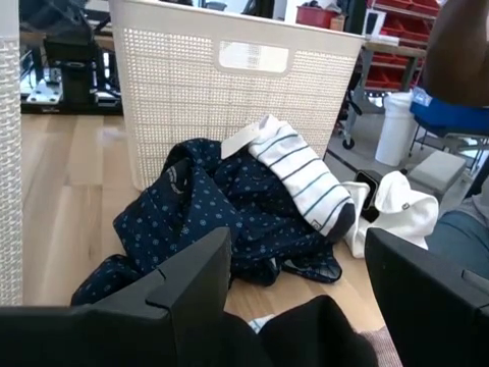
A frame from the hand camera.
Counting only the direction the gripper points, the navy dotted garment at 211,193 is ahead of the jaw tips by 20.3 cm.
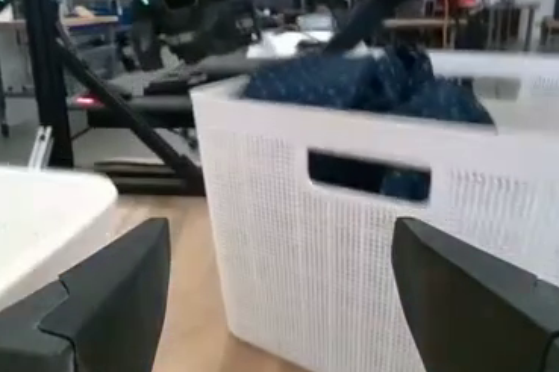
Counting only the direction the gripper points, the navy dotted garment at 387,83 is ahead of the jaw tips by 32.0 cm.
